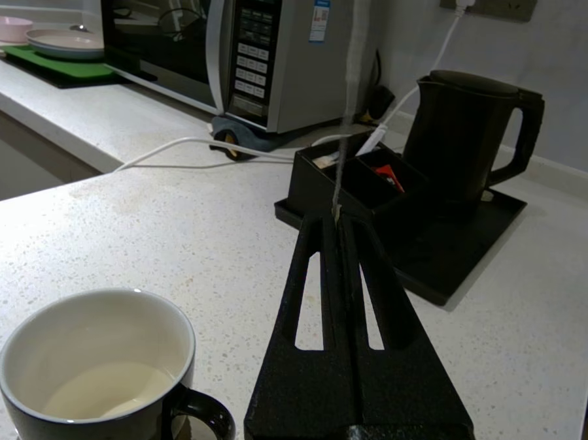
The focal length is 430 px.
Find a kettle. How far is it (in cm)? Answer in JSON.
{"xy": [467, 102], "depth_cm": 53.8}
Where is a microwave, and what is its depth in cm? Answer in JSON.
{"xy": [243, 57], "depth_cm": 69.1}
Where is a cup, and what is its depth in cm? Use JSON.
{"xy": [95, 361], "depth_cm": 26.2}
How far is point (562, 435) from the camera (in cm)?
33.8
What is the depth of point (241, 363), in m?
0.345
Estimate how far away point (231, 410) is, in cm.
30.9
